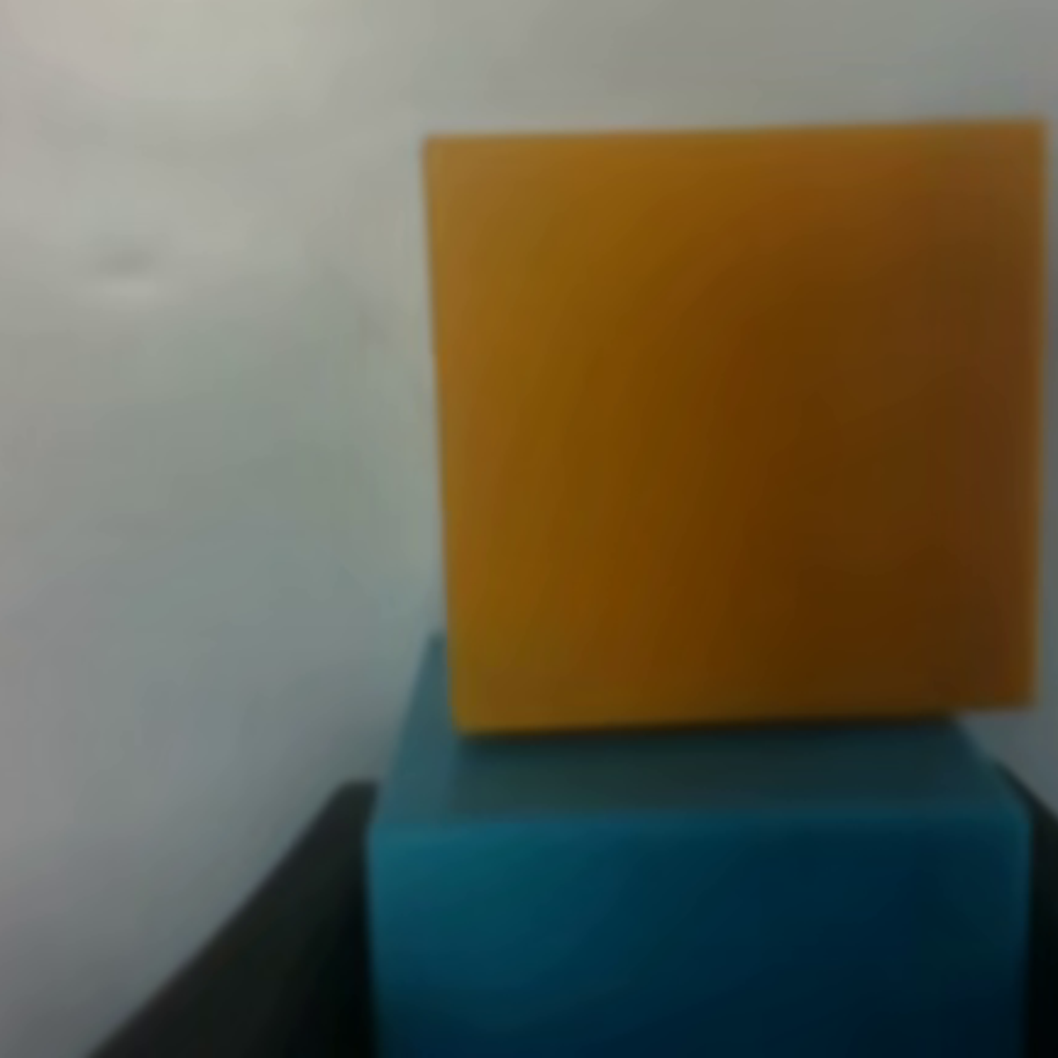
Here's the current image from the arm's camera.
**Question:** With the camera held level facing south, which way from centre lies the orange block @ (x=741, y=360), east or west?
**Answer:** west

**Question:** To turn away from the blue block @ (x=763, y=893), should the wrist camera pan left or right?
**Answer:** left

